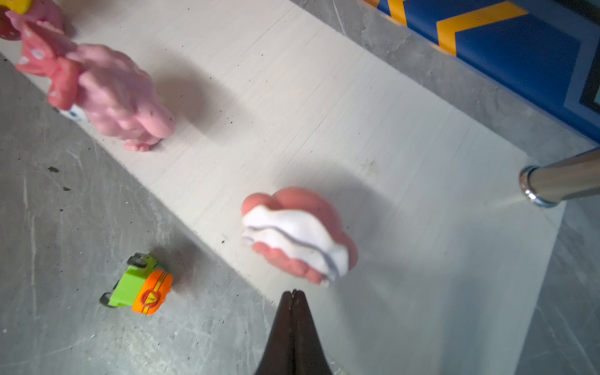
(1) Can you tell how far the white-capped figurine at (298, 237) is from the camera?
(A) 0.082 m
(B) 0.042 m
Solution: A
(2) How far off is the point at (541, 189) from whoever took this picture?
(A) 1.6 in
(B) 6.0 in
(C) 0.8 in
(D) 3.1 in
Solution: B
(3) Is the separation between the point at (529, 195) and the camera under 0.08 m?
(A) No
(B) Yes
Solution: A
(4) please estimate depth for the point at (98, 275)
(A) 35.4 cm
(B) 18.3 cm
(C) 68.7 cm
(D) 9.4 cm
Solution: B
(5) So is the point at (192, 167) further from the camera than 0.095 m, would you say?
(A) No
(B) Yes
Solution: B
